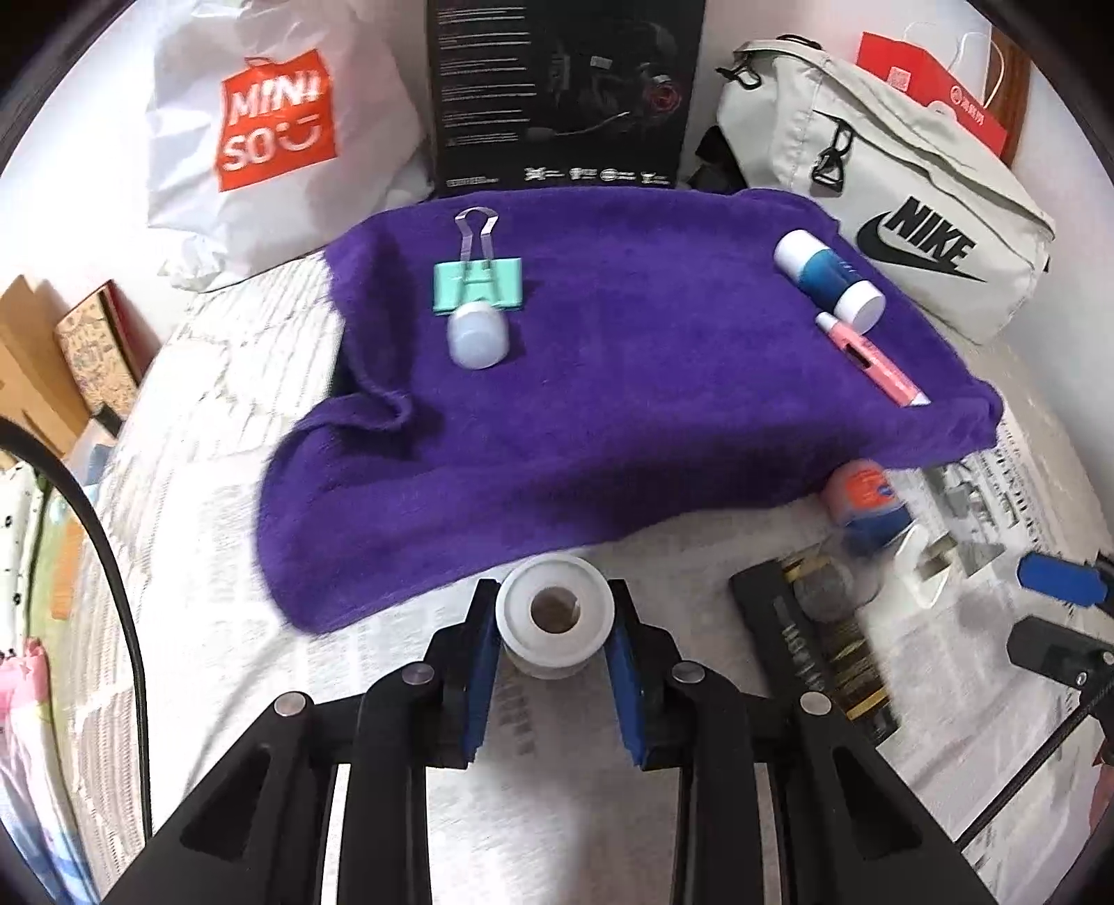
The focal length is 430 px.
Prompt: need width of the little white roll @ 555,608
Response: 0.028 m

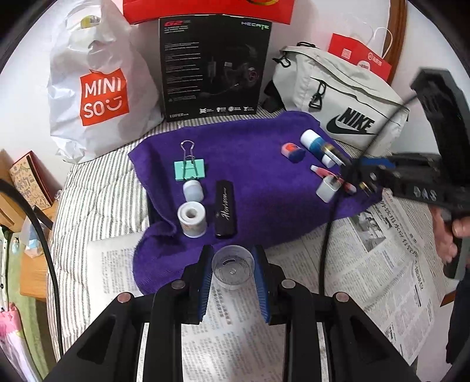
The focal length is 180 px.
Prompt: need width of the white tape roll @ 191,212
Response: 0.027 m

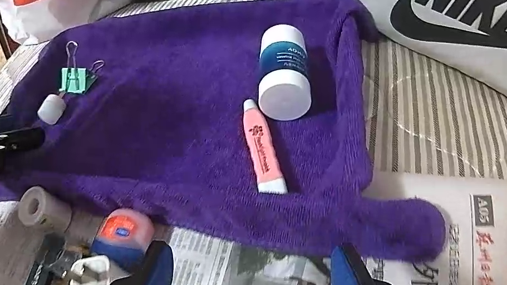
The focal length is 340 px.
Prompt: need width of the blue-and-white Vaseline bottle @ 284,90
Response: 0.032 m

